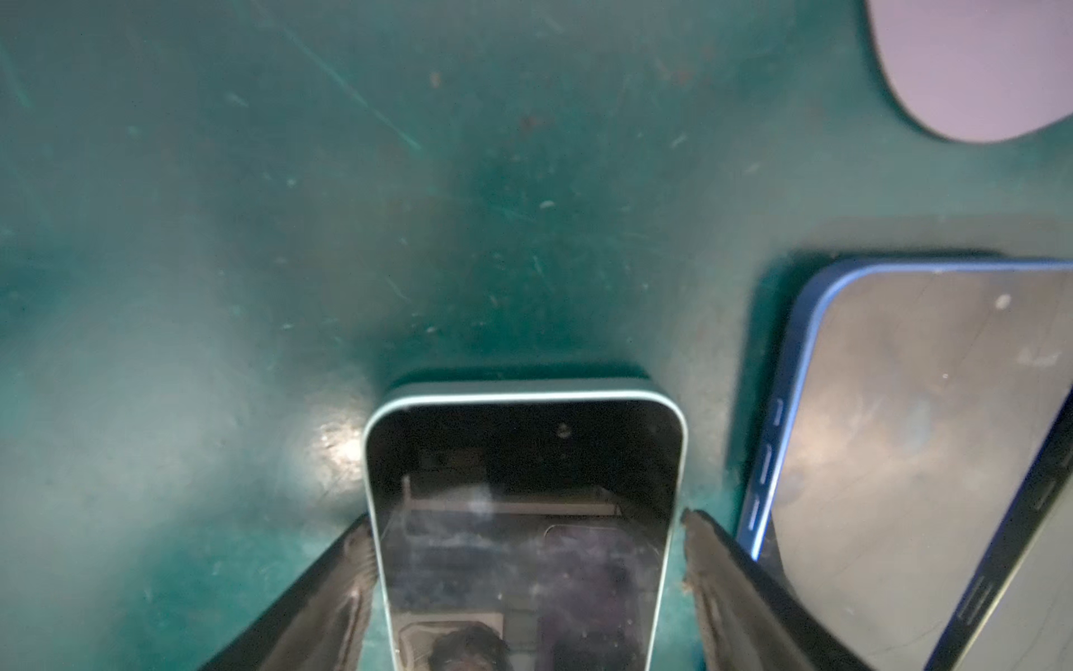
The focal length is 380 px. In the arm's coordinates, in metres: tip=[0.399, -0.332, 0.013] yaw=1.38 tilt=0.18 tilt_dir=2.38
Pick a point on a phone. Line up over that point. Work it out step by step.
Phone: at (523, 481)
Spot straight below the gripper: (529, 545)
Error right in the picture: about -0.002 m
Error up in the picture: about 0.024 m
Picture right, in the arm's axes = (cos(yaw), sin(yaw)) = (cos(1.38), sin(1.38)) = (0.190, 0.982)
Picture up, in the arm's axes = (-sin(yaw), cos(yaw)) = (-0.982, 0.190)
Move = error right * picture right + error up * picture up = -0.002 * (0.190, 0.982) + 0.024 * (-0.982, 0.190) = (-0.024, 0.003) m
New position = tip + move = (0.399, -0.332) + (-0.024, 0.003) = (0.375, -0.329) m
Distance to move = sqrt((-0.024)^2 + 0.003^2) = 0.024 m
Lined up before the move (within 0.02 m)? 0.024 >= 0.02, so no
